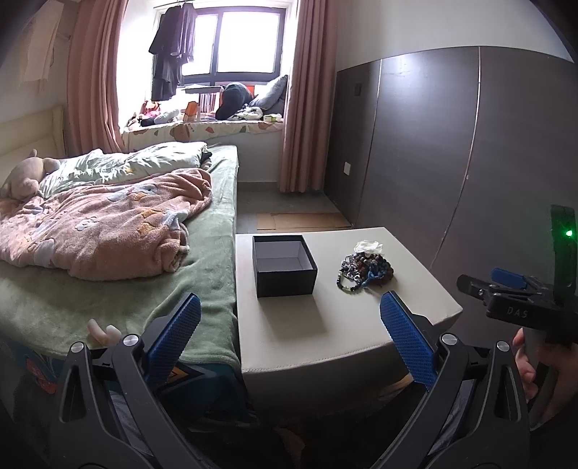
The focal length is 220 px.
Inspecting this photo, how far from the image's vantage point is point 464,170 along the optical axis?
0.63 metres

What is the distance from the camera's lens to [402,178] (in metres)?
1.03

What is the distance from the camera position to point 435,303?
1.226ft

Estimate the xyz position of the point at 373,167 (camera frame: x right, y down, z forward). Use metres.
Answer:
(0.534, -0.403, 1.297)

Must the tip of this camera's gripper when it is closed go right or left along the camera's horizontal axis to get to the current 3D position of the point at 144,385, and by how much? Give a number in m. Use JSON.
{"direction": "left", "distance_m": 0.044}

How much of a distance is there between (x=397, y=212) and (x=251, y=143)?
1374 millimetres

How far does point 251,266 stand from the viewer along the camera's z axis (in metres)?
0.46

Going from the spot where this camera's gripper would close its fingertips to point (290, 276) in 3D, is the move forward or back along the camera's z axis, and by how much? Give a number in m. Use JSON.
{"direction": "forward", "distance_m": 0.242}

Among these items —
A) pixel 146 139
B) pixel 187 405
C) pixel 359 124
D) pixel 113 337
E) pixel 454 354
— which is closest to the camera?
pixel 454 354

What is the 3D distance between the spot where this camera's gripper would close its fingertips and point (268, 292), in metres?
0.27

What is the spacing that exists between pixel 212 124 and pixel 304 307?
1824 millimetres

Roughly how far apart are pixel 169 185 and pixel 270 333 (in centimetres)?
55.7

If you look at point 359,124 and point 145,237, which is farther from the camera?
point 359,124

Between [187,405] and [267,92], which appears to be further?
[267,92]

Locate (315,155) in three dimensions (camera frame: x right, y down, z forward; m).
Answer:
(0.237, -0.678, 1.896)

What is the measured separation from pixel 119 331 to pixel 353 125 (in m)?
1.73

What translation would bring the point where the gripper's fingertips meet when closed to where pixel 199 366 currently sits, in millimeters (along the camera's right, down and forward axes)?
(-127, 158, 125)

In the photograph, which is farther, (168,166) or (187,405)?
(168,166)

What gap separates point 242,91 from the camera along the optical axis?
1.96m

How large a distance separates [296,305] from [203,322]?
16.3cm

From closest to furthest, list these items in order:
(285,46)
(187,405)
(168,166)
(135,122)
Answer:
(187,405)
(168,166)
(135,122)
(285,46)

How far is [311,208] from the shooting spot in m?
1.85

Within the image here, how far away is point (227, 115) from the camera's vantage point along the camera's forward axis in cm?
187.1

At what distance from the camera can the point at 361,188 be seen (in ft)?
4.80

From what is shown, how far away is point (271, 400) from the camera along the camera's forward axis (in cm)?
32.8

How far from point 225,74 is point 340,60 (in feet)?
5.04

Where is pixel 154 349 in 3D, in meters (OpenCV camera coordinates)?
(-0.053, 0.047, 0.067)
